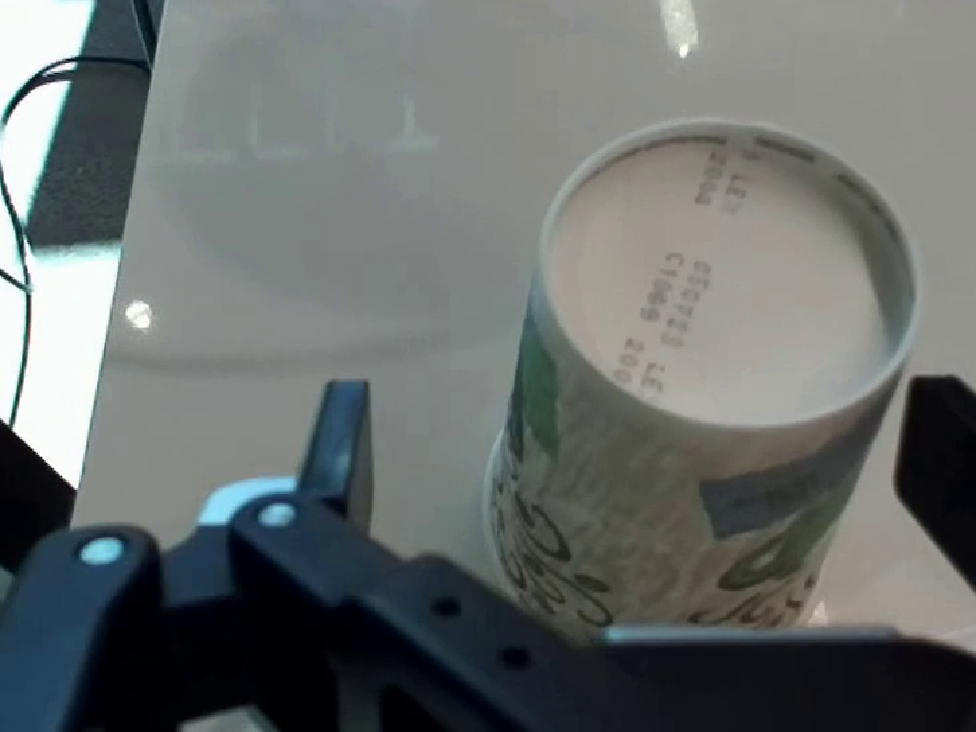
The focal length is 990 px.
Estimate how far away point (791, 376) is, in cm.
14.8
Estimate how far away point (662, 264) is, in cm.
16.0
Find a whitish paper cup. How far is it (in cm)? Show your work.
Location: (722, 299)
Endpoints: (521, 347), (876, 428)
Apparent size = sqrt((876 - 521)**2 + (428 - 347)**2) = 364 px
Actual size ~ 5.7 cm
Depth = focal length * actual size / apparent size = 990 * 5.7 / 364 = 15.5 cm
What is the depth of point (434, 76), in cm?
33.8
